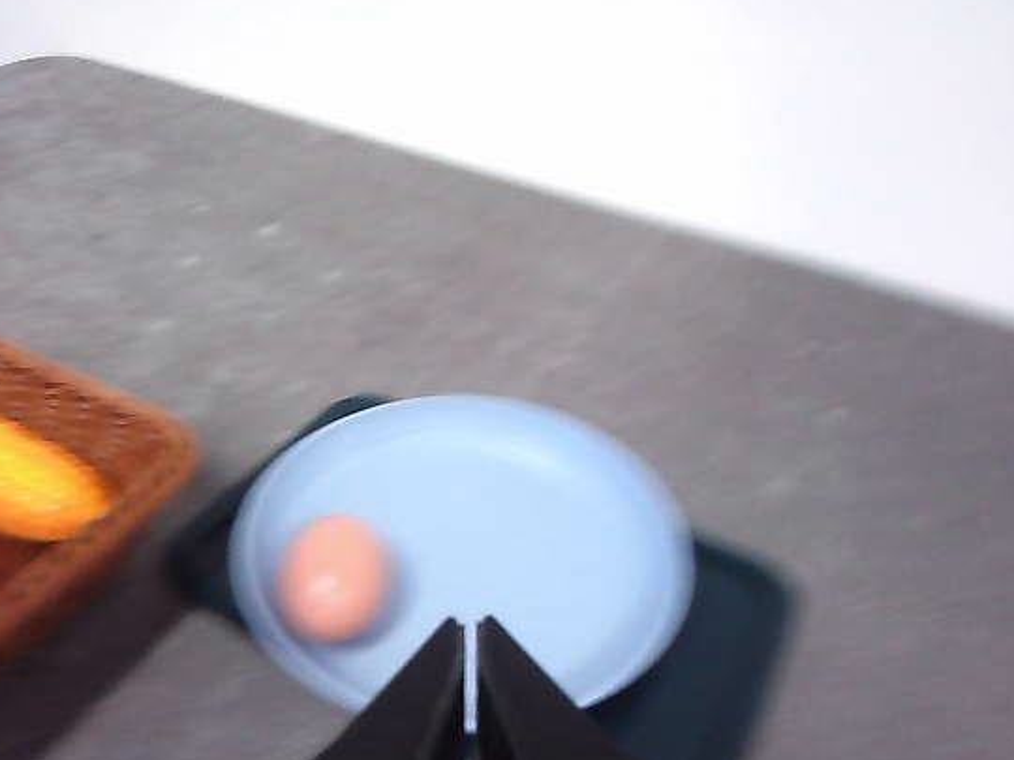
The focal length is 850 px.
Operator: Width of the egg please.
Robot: Approximately 46 millimeters
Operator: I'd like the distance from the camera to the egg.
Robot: Approximately 345 millimeters
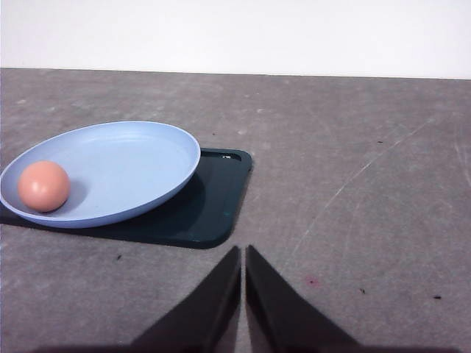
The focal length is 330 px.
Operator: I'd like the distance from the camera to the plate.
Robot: Approximately 384 millimeters
